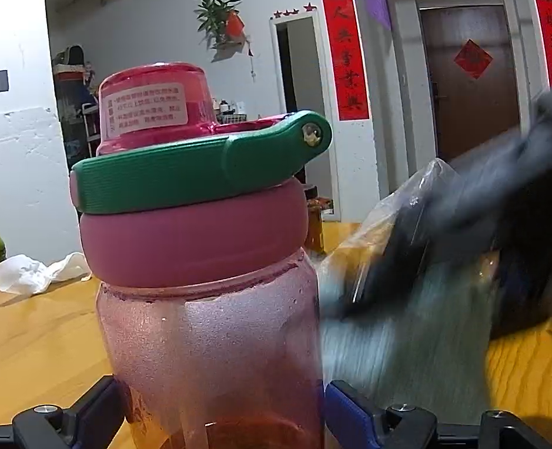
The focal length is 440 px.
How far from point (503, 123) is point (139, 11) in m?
3.196

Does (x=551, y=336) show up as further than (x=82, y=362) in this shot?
No

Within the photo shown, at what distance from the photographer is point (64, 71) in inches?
134.79

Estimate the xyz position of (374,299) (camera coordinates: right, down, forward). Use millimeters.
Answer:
(39, 29, 169)

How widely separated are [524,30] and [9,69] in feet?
12.025

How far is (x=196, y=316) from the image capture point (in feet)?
0.351

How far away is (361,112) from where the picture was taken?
9.033ft

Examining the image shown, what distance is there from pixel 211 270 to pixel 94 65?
13.406 ft

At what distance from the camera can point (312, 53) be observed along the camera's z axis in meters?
2.818

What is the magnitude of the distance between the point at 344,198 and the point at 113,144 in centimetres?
288.7

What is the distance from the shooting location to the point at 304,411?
0.399 ft

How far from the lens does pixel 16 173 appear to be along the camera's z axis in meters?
1.497

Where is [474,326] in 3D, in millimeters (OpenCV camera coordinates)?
(87, 41, 173)

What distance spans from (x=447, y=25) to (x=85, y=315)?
3.885m

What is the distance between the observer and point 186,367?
109 millimetres

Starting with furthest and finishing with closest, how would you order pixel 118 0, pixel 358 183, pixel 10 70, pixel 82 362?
pixel 118 0, pixel 358 183, pixel 10 70, pixel 82 362

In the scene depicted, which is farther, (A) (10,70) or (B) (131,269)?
(A) (10,70)

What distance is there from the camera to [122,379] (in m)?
0.115

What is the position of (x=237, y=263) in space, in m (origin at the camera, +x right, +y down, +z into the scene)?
(-0.009, 0.010, 0.107)

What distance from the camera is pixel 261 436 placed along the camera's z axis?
115 mm

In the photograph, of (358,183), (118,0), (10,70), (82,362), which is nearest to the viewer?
(82,362)

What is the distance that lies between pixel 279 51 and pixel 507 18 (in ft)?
6.804

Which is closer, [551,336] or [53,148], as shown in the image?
[551,336]
